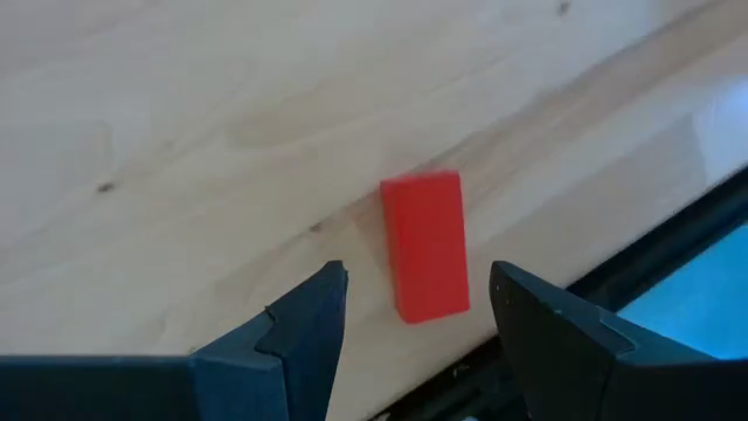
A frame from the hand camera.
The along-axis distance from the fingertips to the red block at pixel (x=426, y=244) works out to 4.7 cm.
